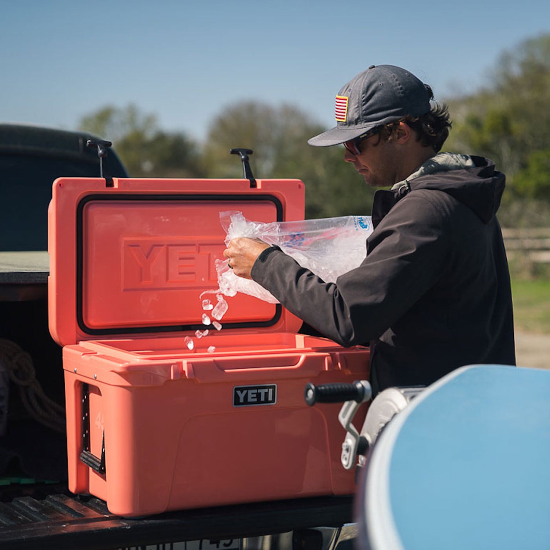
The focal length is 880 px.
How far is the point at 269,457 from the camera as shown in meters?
2.51

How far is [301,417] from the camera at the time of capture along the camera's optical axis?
8.29 feet

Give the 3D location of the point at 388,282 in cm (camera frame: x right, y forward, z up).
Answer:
(29, 224, -2)

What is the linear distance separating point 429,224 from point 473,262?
0.63 ft

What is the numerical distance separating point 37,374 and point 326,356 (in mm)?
1512

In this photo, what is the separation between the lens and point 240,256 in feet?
8.54

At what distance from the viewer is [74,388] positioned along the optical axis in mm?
2623

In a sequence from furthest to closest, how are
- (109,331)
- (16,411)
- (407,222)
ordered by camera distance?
(16,411) → (109,331) → (407,222)

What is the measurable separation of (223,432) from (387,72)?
113 cm

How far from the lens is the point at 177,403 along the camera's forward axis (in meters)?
2.37

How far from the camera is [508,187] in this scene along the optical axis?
2191 cm

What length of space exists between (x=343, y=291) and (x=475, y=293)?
395mm

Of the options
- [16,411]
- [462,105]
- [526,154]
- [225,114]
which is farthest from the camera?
[225,114]

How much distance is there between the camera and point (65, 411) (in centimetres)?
338

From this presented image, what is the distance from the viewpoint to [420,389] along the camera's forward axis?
6.75 feet

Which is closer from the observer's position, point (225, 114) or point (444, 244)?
point (444, 244)

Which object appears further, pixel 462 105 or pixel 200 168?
pixel 200 168

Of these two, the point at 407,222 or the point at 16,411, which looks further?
the point at 16,411

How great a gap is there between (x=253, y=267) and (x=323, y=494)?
2.33 feet

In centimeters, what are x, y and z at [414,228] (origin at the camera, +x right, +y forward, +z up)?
(36, 227, 12)

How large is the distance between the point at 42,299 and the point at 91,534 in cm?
97

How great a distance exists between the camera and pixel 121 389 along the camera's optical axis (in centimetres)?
233

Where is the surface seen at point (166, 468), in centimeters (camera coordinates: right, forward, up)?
(-30, 239, -53)
